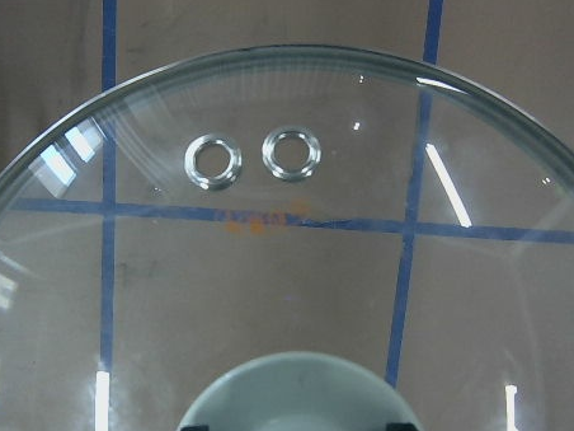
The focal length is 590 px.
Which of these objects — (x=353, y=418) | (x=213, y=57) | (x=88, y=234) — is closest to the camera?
(x=353, y=418)

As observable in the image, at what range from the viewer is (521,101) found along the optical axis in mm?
450

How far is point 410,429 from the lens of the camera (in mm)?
149

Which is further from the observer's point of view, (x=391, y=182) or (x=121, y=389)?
(x=121, y=389)

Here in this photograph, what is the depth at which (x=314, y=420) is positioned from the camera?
0.145m

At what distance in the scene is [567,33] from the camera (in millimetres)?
441

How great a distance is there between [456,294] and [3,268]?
33.9 centimetres

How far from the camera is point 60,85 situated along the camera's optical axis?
0.435 meters

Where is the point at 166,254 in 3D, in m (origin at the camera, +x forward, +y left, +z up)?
(0.437, 0.090, -0.030)

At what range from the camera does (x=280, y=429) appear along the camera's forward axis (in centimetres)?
14.1

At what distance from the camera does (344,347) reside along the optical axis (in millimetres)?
475

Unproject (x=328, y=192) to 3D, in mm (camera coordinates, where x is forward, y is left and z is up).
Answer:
(403, -28, 16)

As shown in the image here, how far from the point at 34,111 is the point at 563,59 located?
1.294 feet

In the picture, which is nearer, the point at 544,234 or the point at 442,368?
the point at 544,234

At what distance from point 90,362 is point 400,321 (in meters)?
0.243

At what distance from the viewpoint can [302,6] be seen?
43.1 cm

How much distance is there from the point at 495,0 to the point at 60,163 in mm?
355

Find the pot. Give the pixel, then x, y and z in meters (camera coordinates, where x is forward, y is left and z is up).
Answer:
(263,290), at (0.456, 0.018, -0.059)
